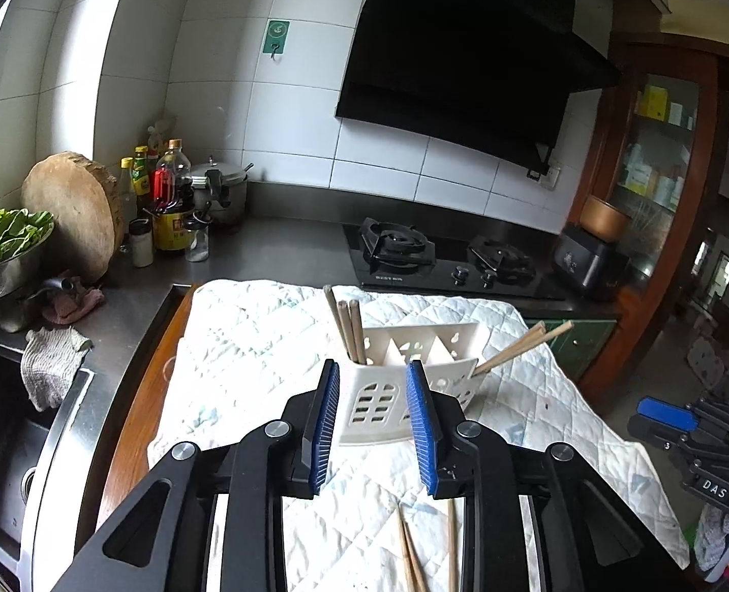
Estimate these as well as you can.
(1) Checking: how far is the spot at pixel (608,307) from my camera right now? Tell me briefly.
Solution: It's roughly 101.8 centimeters from the lens.
(2) distance camera the spot at pixel (422,64)
Tell me briefly.
Solution: About 82.8 centimeters.
(3) Compare the depth of the spot at pixel (156,479) and the spot at pixel (315,161); which is closer to the camera? Tell me briefly.
Solution: That's the spot at pixel (156,479).
(4) What is the distance between the camera and the spot at pixel (383,135)? Tell me briefly.
Solution: The spot at pixel (383,135) sits about 103.4 centimeters away.
(5) Depth of the spot at pixel (406,188) from the viewer? Tell me briefly.
Solution: Maybe 115.9 centimeters.
